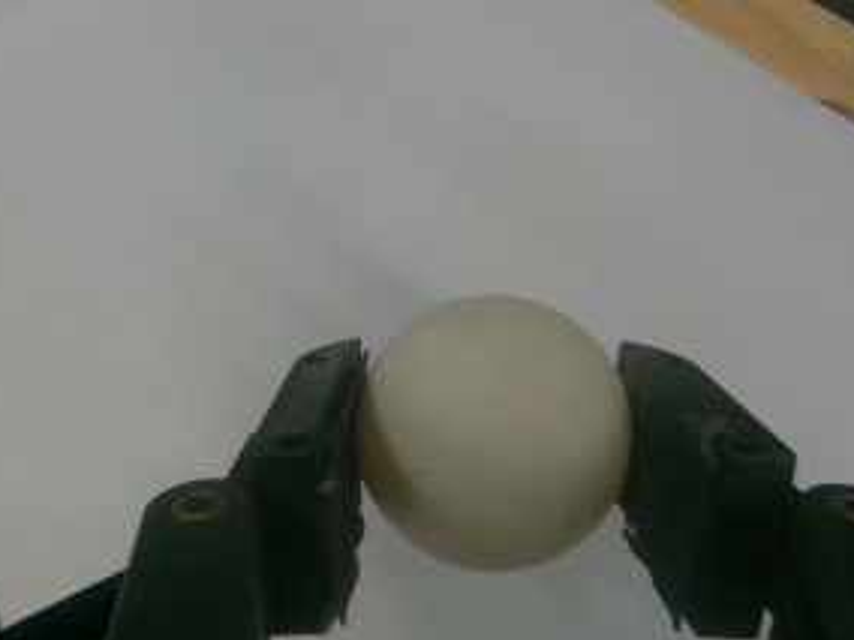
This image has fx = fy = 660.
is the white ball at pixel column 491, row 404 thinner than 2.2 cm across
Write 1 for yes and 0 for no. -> 0
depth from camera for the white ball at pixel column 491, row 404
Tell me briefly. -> Roughly 8.5 cm from the viewpoint.
